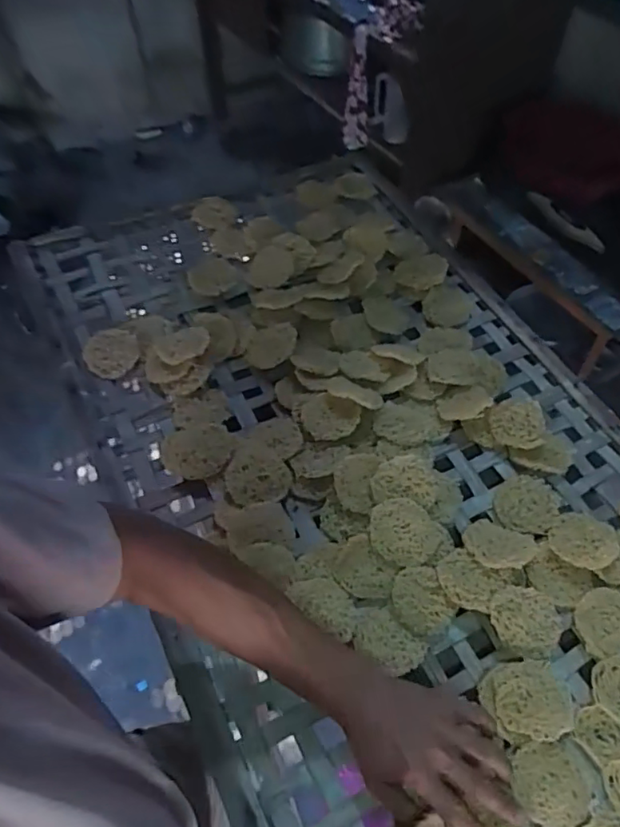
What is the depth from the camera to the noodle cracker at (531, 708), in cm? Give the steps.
Edges: (480, 702), (572, 702)
Actual span parallel to the image plane ≈ 8.7 cm
Span in pixels = 572 - 480 = 92 px
Focal length ≈ 570 px
Depth = focal length × actual span / span in pixels = 570 × 8.7 / 92 = 53.9 cm
